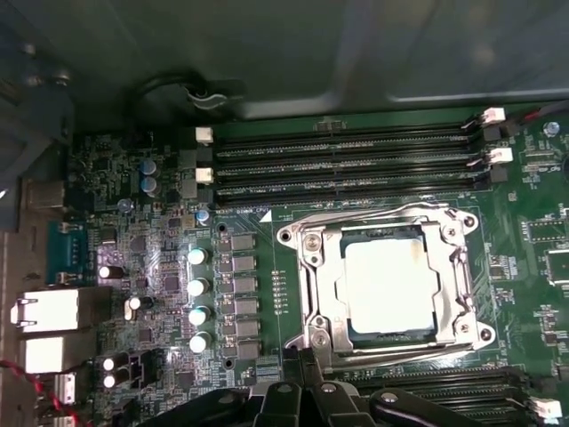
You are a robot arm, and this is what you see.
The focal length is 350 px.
1. Please compare the cpu seen at (391, 286) and the spot at (144, 30) and say which is nearer to the camera.
spot at (144, 30)
2. Please compare the spot at (338, 109) and the spot at (293, 402) and say which is nearer to the camera.
spot at (293, 402)
3. Along the viewing direction, how far away is the spot at (373, 260) in metres? Leave out the unit.
0.170
4. does the spot at (433, 393) sit further than 0.33 m away from the lens
Yes or no?
No.
5. Checking: how far is the spot at (531, 350) from the cpu seen at (391, 286) in metres? Leave out the unit.
0.077
